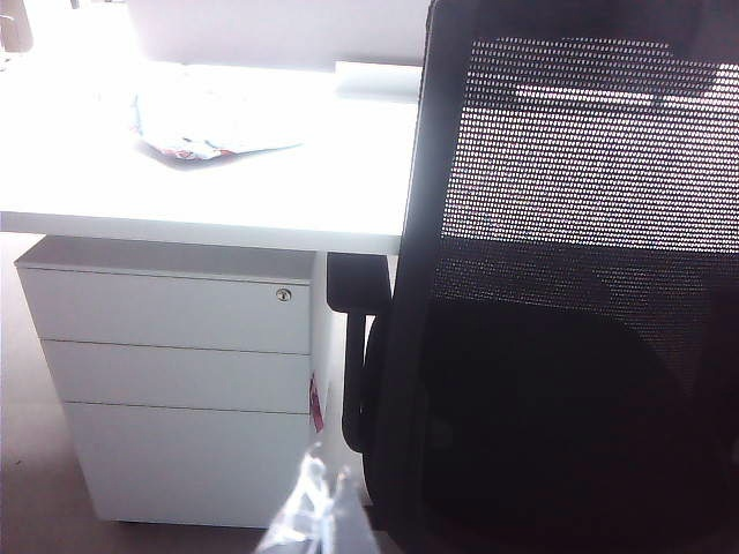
[request] Say the depth of the spot at pixel x=551, y=28.
[reply] 34.7 cm.
[request] How far off is the spot at pixel x=321, y=57 from whoever took this picture?
[reply] 108.6 cm.
[request] Tell me the distance from the viewpoint to the spot at pixel x=135, y=465.
[reply] 93.5 cm.
[request] Distance from the spot at pixel x=321, y=57 to the spot at pixel x=135, y=465?
[reply] 86.3 cm.
